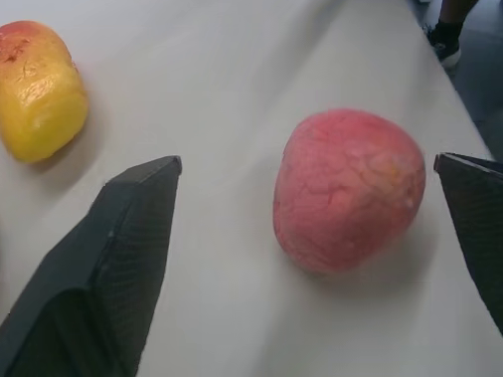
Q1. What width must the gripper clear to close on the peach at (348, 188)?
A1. Looks like 1.9in.

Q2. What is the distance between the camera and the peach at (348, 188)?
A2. It's roughly 4.8in from the lens.

